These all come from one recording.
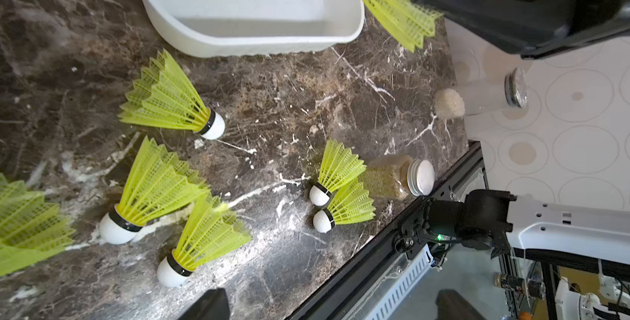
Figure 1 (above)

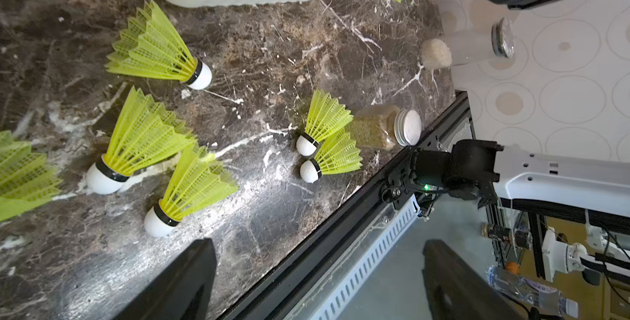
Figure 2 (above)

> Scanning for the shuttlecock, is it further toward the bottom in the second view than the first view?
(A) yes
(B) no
B
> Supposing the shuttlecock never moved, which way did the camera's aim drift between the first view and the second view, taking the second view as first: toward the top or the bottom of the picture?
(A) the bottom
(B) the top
B
